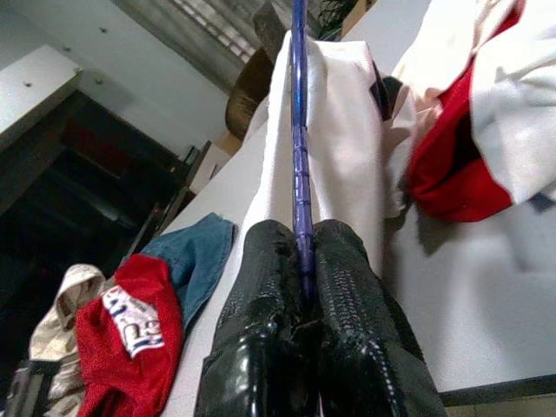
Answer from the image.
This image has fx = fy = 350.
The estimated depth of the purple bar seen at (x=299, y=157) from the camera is 4.2 inches.
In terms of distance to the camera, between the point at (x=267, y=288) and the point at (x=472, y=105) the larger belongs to the point at (x=472, y=105).
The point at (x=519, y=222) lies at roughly 7.7 inches from the camera.
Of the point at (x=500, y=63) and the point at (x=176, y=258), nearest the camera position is the point at (x=500, y=63).
